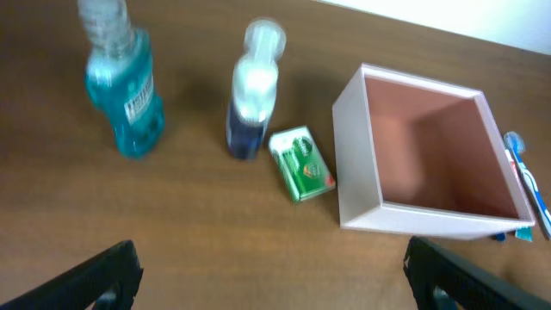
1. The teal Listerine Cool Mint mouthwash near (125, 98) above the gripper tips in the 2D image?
Yes.
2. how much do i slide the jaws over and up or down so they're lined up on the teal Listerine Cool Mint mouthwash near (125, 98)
To center the teal Listerine Cool Mint mouthwash near (125, 98) on the tool axis, the gripper moves 5.3 in to the left and 0.4 in up.
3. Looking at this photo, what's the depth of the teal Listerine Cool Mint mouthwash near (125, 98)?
The depth of the teal Listerine Cool Mint mouthwash near (125, 98) is 9.7 in.
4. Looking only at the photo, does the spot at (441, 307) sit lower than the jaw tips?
Yes.
